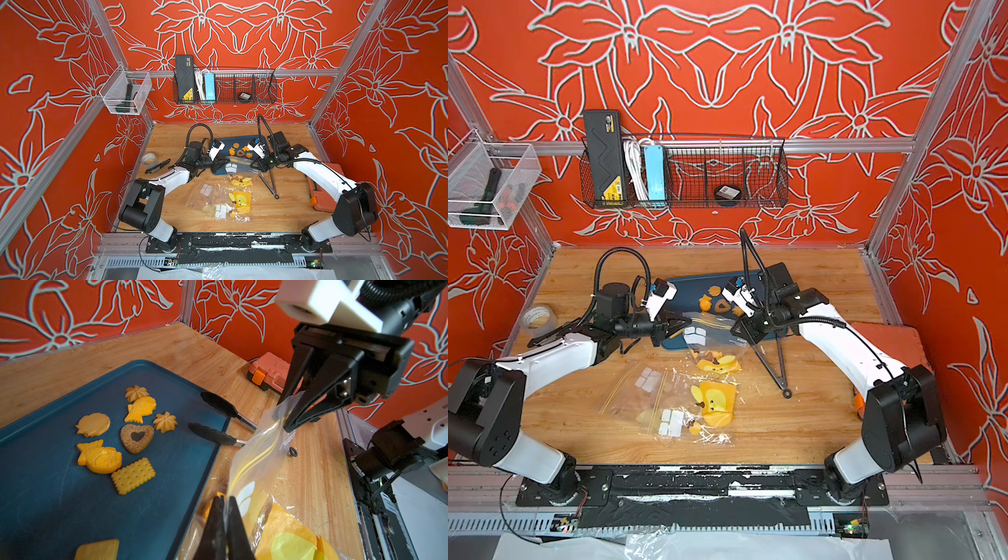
The gripper's remaining advance to be level with the dark blue tray seen at column 48, row 498 is six centimetres.
The dark blue tray seen at column 48, row 498 is positioned to the gripper's left.
